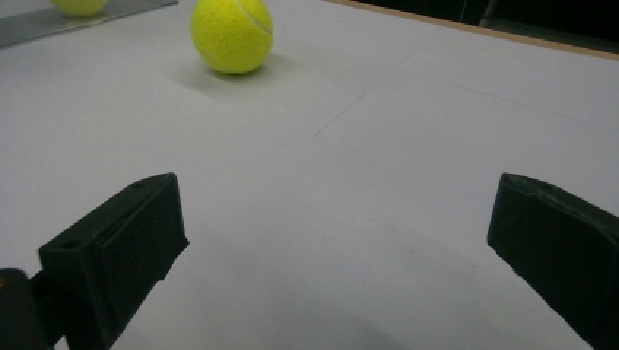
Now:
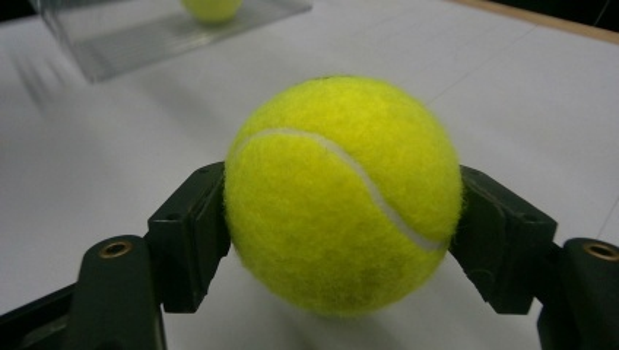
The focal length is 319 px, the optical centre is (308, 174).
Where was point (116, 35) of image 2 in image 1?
out of view
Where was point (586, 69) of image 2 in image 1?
[375, 30]
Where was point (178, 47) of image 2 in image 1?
[43, 33]
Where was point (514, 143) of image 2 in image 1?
[306, 73]
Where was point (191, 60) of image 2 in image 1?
[56, 41]
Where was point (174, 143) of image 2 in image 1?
[30, 94]
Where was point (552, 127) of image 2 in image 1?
[336, 62]
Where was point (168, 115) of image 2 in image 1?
[26, 78]
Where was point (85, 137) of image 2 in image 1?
out of view
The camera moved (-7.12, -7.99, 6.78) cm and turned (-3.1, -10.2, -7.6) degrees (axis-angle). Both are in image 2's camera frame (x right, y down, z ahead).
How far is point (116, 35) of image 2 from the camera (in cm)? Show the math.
Same point in image 1: out of view, so can't triangulate
Depth by eye ≈ 31.5 cm
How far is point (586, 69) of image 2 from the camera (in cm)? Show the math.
Same point in image 1: (375, 30)
Lens distortion: small
Corrected for the turn = (375, 30) rotated by (3.1, 10.2, 7.6) degrees = (462, 14)
Parallax in x = 462 - 586 = -124 px
Pixels from centre = 462 - 308 = 154 px
Depth = (focal length * move right - pixels from centre * move ahead) / parallax = (319 * (-7.12) - 154 * 6.78) / (-124) = (-2271.28 - 1044.12) / (-124) = -3315.4 / (-124) = 26.7 cm
